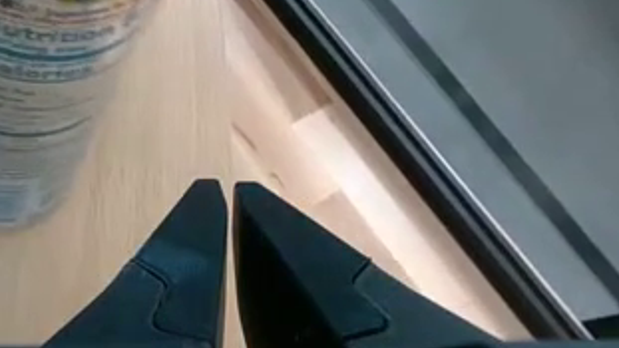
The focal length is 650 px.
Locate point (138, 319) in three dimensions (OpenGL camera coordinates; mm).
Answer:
(-16, -14, -62)

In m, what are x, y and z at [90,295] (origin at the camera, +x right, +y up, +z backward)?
(-0.074, -0.041, -0.214)

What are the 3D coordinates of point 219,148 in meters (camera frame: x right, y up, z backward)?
(-0.036, 0.010, -0.260)

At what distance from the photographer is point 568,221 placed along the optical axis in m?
1.804

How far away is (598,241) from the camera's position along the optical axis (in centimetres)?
182.2

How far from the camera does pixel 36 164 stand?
6.37 inches

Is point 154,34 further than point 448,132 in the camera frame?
No

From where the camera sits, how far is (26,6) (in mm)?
107

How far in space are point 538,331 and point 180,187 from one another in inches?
12.78

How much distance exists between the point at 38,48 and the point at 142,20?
0.024 m

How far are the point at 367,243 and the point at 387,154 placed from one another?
0.240ft

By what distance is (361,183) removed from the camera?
469mm

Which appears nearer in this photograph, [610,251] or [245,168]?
[245,168]

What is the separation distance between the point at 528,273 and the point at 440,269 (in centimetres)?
6.5

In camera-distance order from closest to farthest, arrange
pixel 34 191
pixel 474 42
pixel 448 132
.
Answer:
pixel 34 191, pixel 448 132, pixel 474 42

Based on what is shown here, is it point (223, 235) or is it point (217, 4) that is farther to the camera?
point (217, 4)

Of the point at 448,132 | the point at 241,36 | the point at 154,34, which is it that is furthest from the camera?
the point at 448,132

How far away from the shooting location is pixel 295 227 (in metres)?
0.088

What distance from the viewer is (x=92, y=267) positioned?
0.218 metres

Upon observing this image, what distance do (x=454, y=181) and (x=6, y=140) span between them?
0.384 metres

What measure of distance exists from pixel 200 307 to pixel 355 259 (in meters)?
0.022

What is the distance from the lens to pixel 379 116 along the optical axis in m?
0.483

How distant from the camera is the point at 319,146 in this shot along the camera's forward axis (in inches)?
18.31
